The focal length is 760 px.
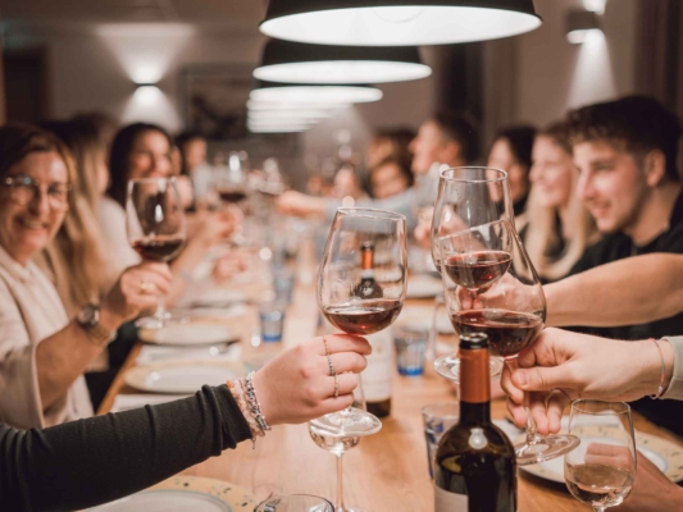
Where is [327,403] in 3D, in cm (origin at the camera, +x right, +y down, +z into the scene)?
(-2, 19, 101)

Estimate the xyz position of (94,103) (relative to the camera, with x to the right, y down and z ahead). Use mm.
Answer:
(-3246, -2010, 10081)

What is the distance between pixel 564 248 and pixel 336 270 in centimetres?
234

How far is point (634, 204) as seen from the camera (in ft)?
7.59

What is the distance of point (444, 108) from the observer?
9485 millimetres

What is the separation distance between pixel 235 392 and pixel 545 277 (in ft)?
6.94

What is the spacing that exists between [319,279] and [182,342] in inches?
48.7

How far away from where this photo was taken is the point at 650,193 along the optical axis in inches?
90.4

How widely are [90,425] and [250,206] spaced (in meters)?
2.78

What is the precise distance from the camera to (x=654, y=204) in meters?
2.30

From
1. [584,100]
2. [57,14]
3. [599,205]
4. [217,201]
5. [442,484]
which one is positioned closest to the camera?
[442,484]

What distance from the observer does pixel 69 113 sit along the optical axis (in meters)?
10.1

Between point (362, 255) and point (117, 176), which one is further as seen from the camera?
point (117, 176)

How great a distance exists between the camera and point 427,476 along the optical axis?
1295 mm

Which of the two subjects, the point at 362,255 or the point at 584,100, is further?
the point at 584,100

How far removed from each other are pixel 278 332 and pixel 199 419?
1.18 m

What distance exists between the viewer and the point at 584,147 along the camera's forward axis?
2.37m

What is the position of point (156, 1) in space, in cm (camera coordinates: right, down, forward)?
(-191, -263, 793)

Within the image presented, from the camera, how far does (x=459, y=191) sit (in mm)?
1100

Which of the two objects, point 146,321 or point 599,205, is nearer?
point 146,321

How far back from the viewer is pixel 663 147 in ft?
7.53

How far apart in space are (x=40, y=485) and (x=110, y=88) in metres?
9.79

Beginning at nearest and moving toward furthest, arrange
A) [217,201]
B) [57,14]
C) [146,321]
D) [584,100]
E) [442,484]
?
[442,484]
[146,321]
[217,201]
[584,100]
[57,14]
